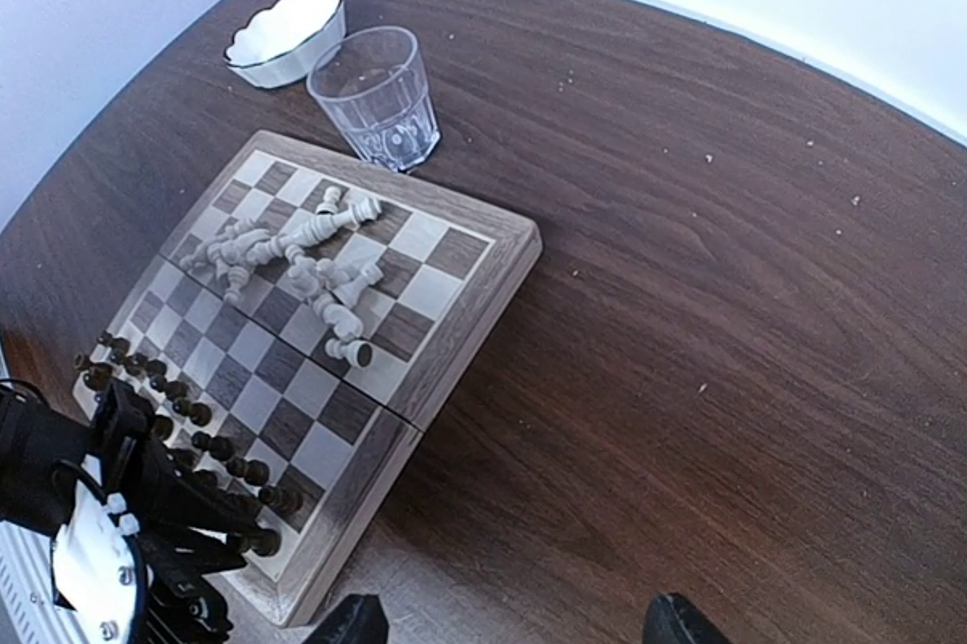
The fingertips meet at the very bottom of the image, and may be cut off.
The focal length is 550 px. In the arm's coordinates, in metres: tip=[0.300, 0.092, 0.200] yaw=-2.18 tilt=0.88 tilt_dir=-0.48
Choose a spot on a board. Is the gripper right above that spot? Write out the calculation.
Board: pixel (334, 428)
Where the gripper would land: (573, 599)
Offset right in the picture ≈ -0.129 m
Offset up in the picture ≈ 0.094 m
Picture right, in the arm's axes = (cos(yaw), sin(yaw)) = (cos(-2.18), sin(-2.18)) = (-0.572, -0.820)
Picture up, in the arm's axes = (-sin(yaw), cos(yaw)) = (0.820, -0.572)
Move = offset right * picture right + offset up * picture up = -0.129 * (-0.572, -0.820) + 0.094 * (0.820, -0.572) = (0.151, 0.052) m
Target = tip + move = (0.300, 0.092) + (0.151, 0.052) = (0.451, 0.144) m
Distance to move = sqrt(0.151^2 + 0.052^2) = 0.160 m
Lined up (within 0.02 m)? 0.160 >= 0.02, so no
